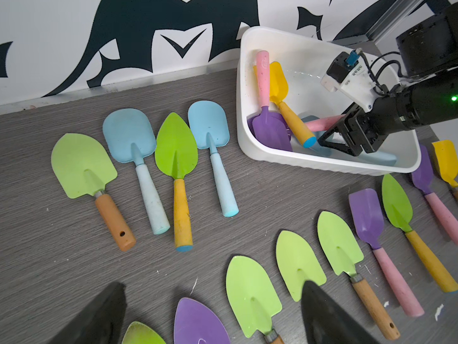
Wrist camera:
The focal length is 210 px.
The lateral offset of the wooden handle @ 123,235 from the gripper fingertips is 4.5 inches left.
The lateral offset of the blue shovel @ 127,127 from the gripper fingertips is 5.2 inches left.
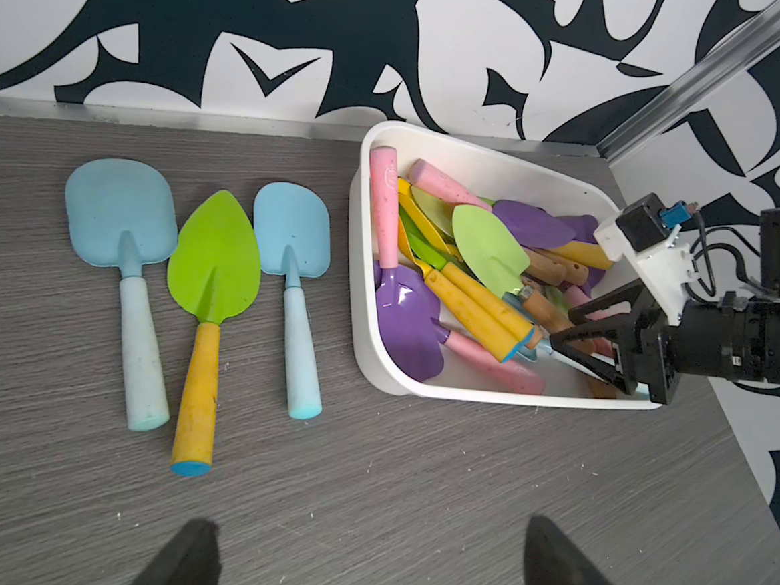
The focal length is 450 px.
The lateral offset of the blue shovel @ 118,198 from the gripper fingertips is 7.5 inches left.
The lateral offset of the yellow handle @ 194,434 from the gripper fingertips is 4.3 inches left.
